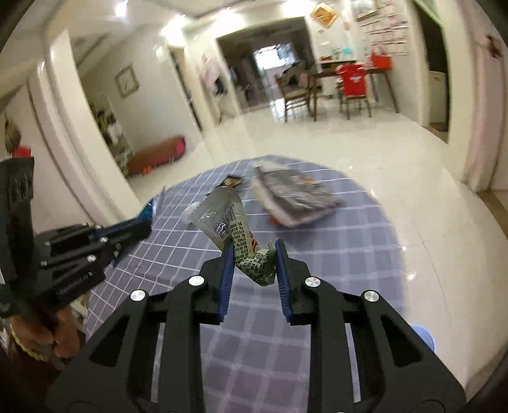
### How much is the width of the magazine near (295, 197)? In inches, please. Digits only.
4.8

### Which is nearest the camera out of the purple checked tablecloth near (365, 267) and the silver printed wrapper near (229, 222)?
silver printed wrapper

